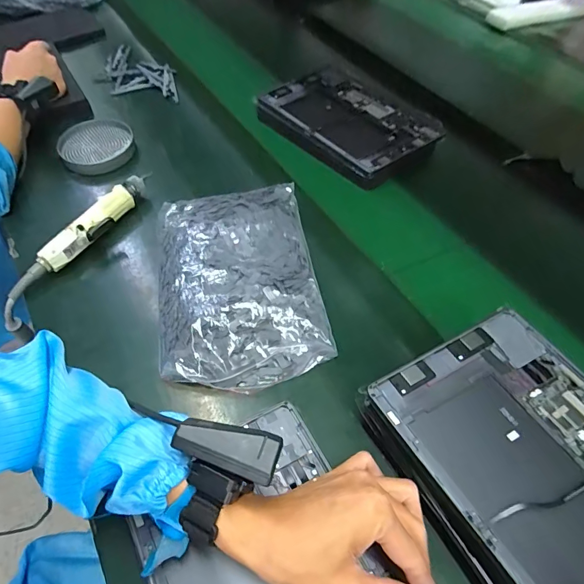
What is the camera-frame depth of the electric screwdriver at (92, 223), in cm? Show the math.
Edges: (43, 265), (149, 175)
Physical size across the line of sight ≈ 18.4 cm
Size in pixels = √((149 − 43)² + (265 − 175)²) = 139 px
Focal length ≈ 400 px
Distance from the camera = focal length × physical size ÷ size in pixels = 400 × 18.4 ÷ 139 = 52.9 cm
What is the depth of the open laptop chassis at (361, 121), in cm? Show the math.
Edges: (256, 99), (443, 135)
Physical size across the line of sight ≈ 29.9 cm
Size in pixels = √((443 − 256)² + (135 − 99)²) = 190 px
Distance from the camera = focal length × physical size ÷ size in pixels = 400 × 29.9 ÷ 190 = 62.9 cm
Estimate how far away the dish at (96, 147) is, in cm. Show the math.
Edges: (56, 147), (136, 147)
Physical size across the line of sight ≈ 12.4 cm
Size in pixels = 136 − 56 = 80 px
Distance from the camera = focal length × physical size ÷ size in pixels = 400 × 12.4 ÷ 80 = 62.0 cm
